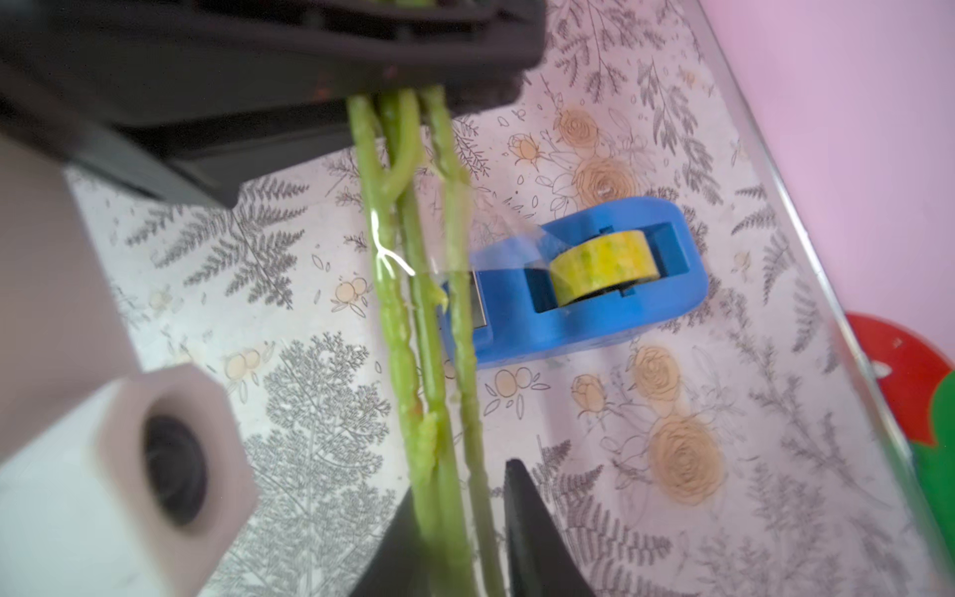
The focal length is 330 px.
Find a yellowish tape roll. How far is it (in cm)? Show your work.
Pixel: (612, 262)
Edge pixels: (552, 279), (650, 251)
Size in pixels = √((650 − 552)² + (279 − 251)²) = 102 px
Real size ≈ 4.0 cm
Distance = focal length × real size ÷ size in pixels = 330 × 4.0 ÷ 102 = 12.9 cm
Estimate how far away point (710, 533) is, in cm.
16.5
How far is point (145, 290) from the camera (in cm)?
16.7
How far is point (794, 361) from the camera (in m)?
0.193
